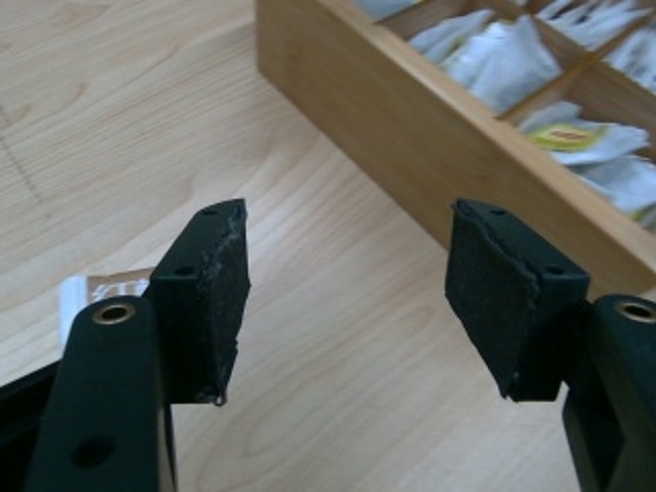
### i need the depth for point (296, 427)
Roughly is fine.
Close to 0.18 metres.

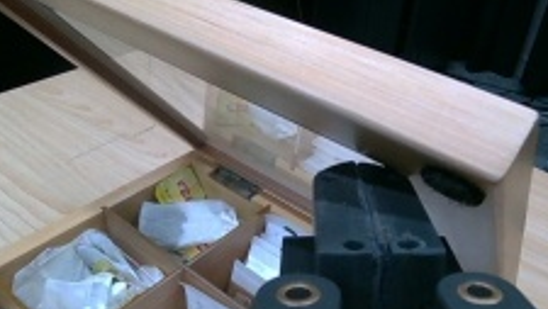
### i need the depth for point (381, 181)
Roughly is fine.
Close to 0.10 metres.

